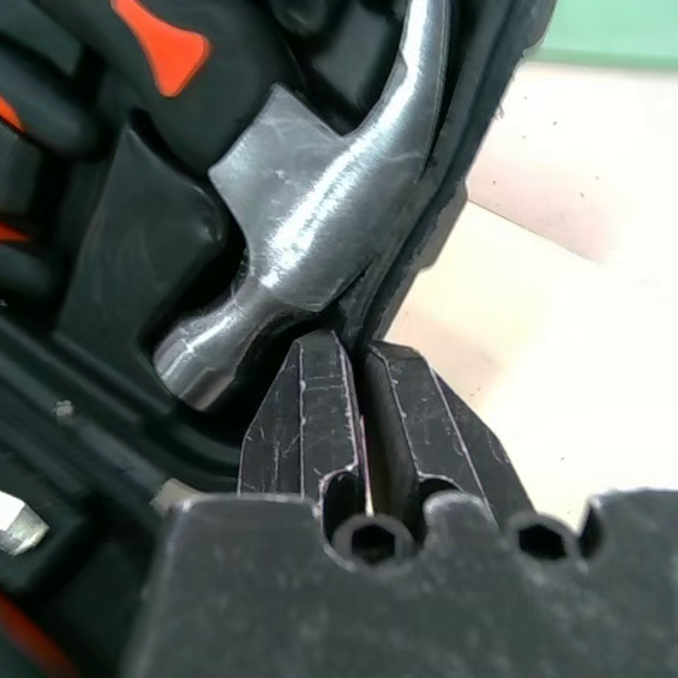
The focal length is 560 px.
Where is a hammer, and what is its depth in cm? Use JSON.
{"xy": [304, 228], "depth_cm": 9.8}
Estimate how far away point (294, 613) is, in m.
0.043
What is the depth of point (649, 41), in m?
0.257
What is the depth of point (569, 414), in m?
0.162
